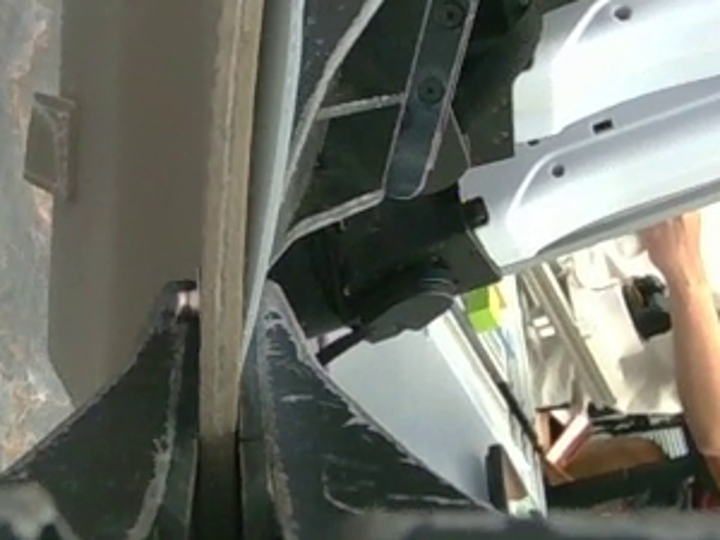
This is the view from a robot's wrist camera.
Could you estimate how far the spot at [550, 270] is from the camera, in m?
I'd say 1.473 m.
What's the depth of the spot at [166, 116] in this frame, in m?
Estimated at 0.138 m.
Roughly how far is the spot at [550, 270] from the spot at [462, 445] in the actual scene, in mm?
Looks like 652 mm.
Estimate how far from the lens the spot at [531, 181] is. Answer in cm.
Depth: 45.7 cm.
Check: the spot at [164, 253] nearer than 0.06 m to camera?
No
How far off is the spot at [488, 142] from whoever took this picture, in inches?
It's roughly 15.1 in from the lens.
